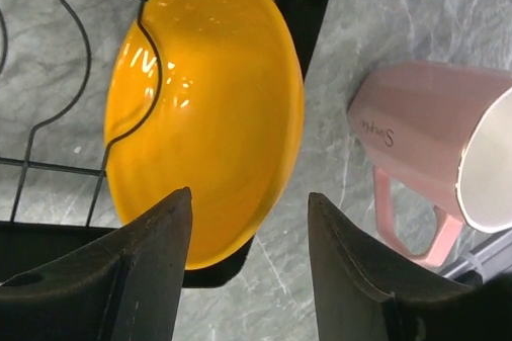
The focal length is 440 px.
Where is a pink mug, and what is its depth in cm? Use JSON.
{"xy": [462, 129], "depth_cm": 20.7}
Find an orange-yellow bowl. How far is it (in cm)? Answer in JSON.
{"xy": [216, 143], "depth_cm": 19.6}
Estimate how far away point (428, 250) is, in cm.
23.7
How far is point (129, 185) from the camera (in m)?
0.218
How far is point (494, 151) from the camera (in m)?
0.265
